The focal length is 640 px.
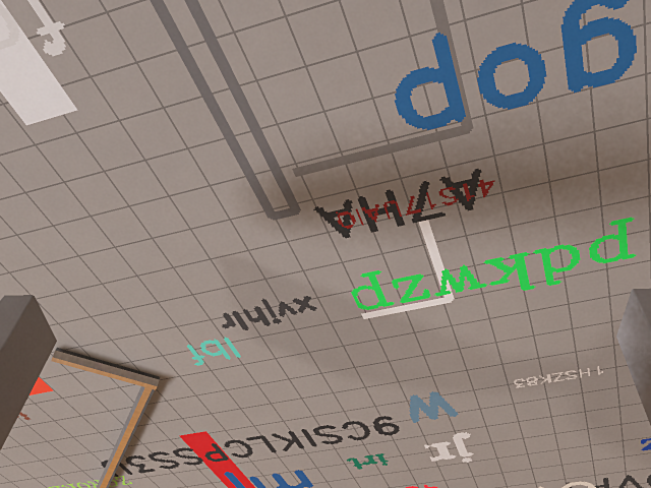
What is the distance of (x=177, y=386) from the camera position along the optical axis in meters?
0.183

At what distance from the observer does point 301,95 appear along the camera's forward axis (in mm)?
118

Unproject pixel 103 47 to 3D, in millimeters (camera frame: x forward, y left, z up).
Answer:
(115, 39, 34)

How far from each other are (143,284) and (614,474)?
0.518ft

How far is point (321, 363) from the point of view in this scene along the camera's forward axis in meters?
0.172

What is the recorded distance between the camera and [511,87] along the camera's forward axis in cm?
11.4

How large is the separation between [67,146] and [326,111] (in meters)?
0.052

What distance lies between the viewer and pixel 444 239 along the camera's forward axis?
139 millimetres

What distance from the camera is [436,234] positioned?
0.138 m

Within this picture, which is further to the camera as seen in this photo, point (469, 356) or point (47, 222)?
point (469, 356)

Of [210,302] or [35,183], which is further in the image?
[210,302]

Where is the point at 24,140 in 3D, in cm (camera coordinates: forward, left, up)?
(12.9, 5.8, 2.0)

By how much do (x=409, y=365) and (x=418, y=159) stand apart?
0.217ft

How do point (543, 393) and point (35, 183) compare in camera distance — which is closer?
point (35, 183)

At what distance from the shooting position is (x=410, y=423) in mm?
189

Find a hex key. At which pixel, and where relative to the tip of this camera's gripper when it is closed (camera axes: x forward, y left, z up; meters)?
(135, 411), offset (0.073, 0.055, -0.035)

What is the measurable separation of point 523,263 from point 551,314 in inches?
0.77

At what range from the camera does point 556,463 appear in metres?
0.199
